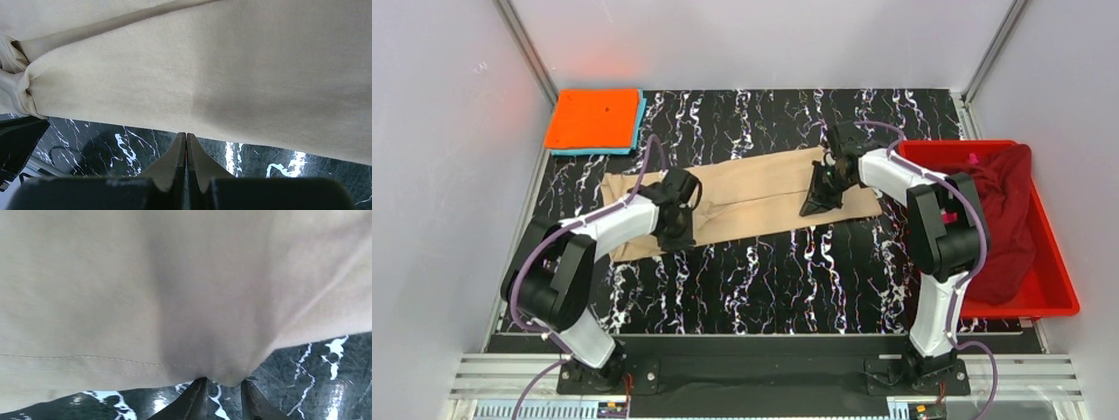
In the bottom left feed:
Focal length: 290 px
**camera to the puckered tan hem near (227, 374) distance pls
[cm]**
14

